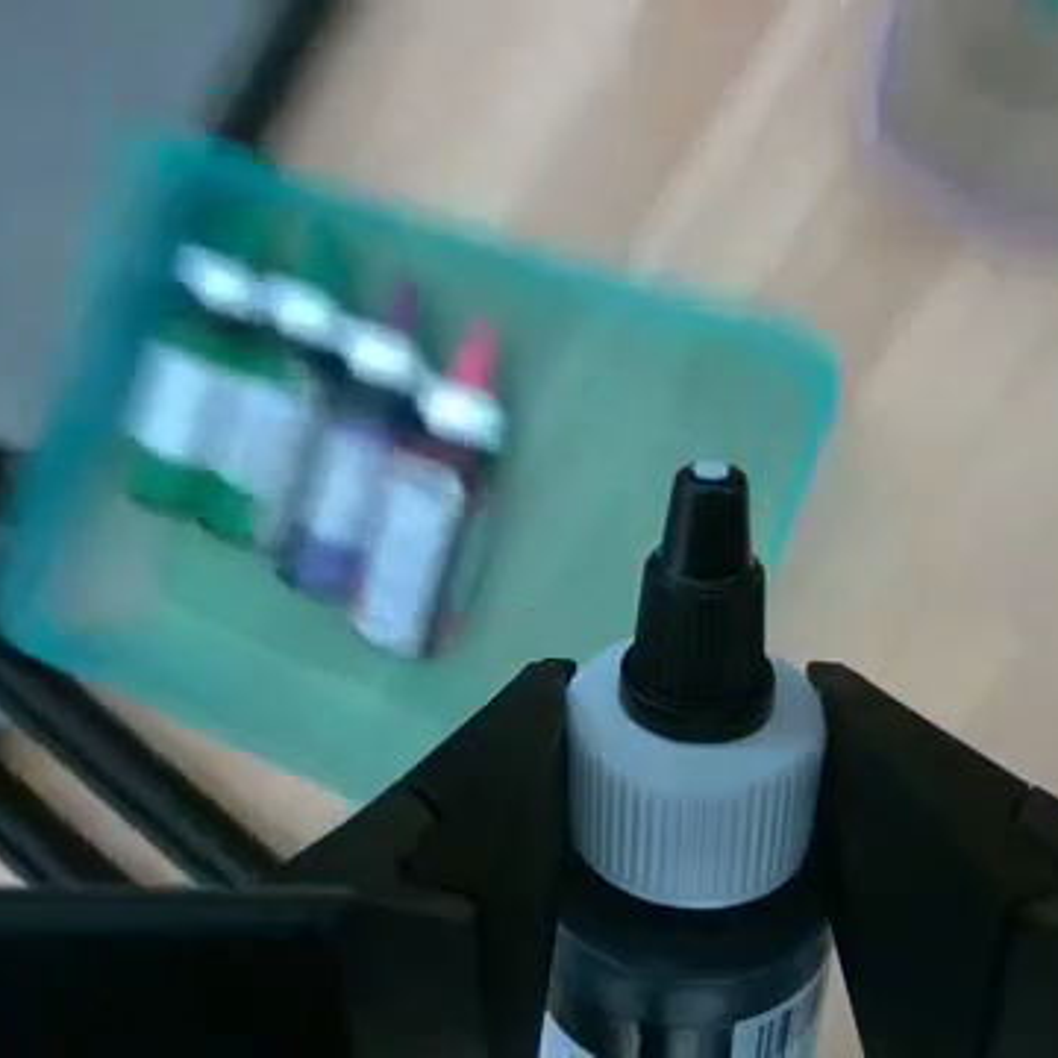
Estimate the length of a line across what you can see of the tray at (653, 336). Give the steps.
True span ≈ 22.3 cm
Edge pixels: (301, 774), (500, 243)
Span in pixels = √((500 - 301)² + (774 - 243)²) = 567 px
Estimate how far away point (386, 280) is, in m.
0.365
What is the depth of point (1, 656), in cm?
39.9
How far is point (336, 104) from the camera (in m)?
0.364
